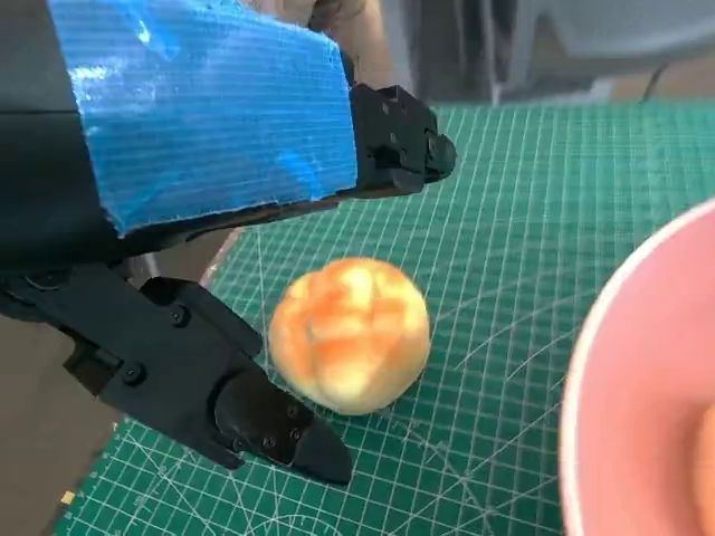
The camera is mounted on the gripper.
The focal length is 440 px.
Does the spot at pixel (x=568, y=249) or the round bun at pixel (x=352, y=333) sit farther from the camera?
spot at pixel (x=568, y=249)
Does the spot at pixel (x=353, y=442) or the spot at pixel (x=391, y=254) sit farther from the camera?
spot at pixel (x=391, y=254)
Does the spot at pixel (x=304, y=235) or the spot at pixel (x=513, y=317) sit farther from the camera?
spot at pixel (x=304, y=235)
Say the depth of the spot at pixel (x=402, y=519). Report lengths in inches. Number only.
7.1
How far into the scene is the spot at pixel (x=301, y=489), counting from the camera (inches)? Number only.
7.6
